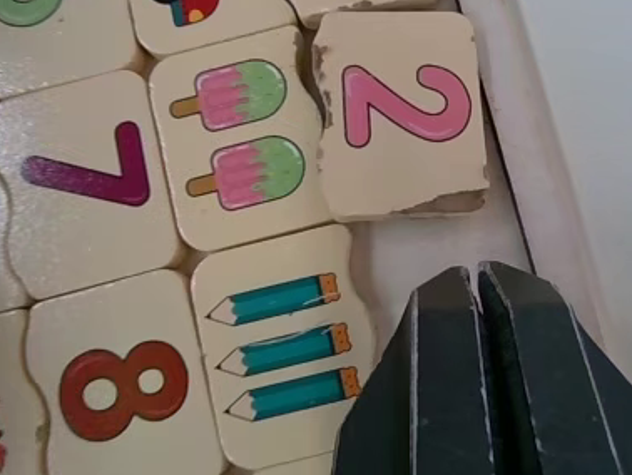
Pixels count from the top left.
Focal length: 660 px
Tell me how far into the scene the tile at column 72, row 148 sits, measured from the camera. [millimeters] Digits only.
111
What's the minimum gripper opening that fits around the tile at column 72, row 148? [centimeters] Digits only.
2.7
